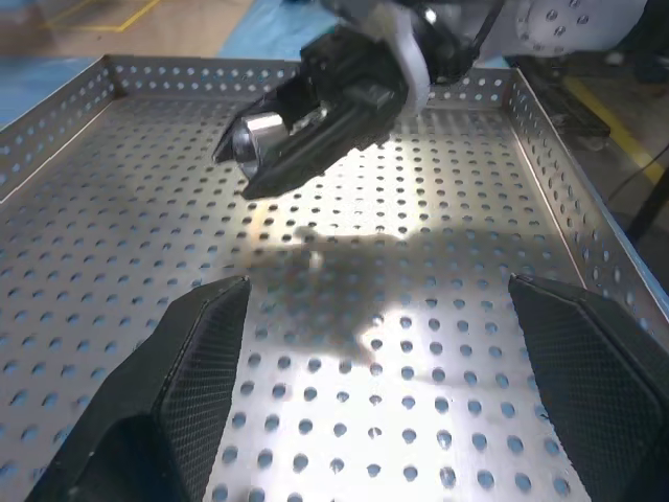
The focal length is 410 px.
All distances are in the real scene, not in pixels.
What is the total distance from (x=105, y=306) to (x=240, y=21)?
0.533 meters

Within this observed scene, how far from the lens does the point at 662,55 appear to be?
0.771 feet

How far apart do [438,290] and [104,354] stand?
176 millimetres

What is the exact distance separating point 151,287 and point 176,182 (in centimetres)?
10.4

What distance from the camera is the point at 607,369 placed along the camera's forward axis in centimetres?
6.7

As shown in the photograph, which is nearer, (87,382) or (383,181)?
(87,382)

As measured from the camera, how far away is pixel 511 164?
1.050ft

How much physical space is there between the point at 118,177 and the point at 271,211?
129 millimetres

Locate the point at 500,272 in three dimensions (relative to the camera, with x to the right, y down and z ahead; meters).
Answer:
(0.094, 0.010, 0.233)

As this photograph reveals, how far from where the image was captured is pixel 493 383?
0.604 feet

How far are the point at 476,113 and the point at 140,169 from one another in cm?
30.1

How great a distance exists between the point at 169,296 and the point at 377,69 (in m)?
0.164

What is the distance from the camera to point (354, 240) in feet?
0.851

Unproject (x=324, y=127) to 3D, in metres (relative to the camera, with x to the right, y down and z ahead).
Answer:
(-0.006, -0.062, 0.199)

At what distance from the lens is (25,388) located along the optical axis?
185mm

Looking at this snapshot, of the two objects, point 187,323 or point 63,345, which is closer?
point 187,323

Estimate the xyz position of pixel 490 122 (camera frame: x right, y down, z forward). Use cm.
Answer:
(14.1, -12.0, 36.8)

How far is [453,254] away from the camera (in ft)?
0.804

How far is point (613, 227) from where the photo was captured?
22.0cm

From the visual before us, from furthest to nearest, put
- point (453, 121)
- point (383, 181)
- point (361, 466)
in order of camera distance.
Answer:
point (453, 121), point (383, 181), point (361, 466)

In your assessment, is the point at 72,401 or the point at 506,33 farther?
the point at 506,33

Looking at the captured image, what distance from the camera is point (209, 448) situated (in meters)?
0.074

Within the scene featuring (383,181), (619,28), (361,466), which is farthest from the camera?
(383,181)
